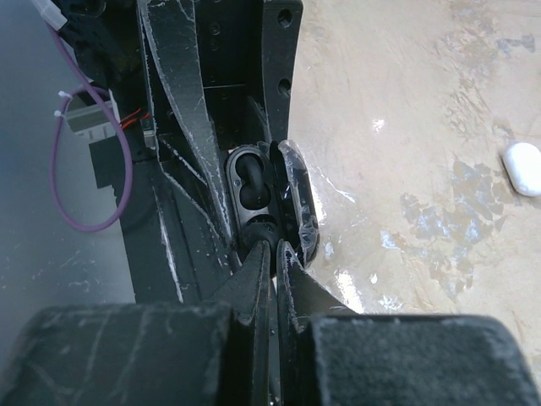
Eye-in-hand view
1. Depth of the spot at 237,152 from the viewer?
About 16.5 cm
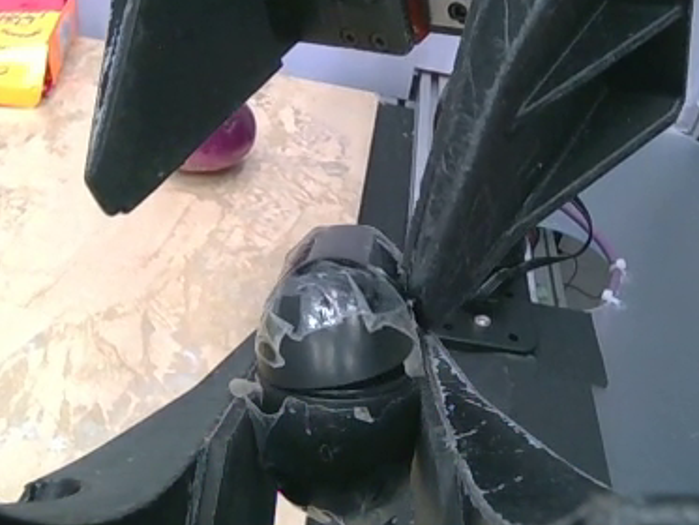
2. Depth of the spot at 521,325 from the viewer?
About 45.5 cm
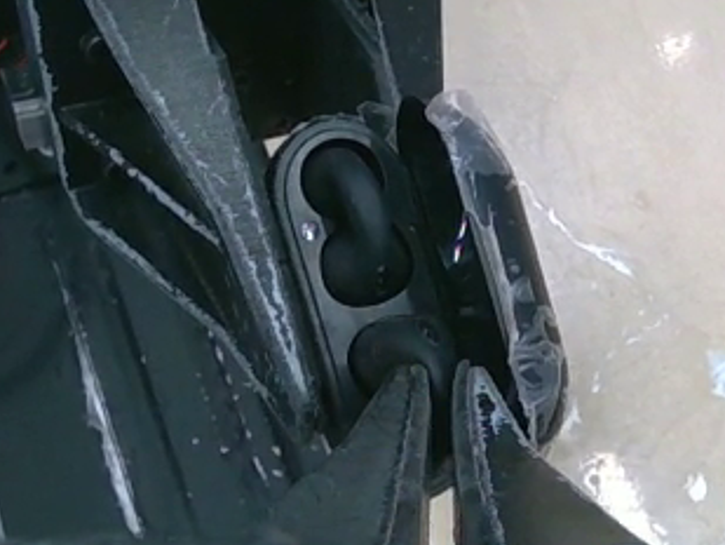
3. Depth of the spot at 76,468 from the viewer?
About 37.6 cm
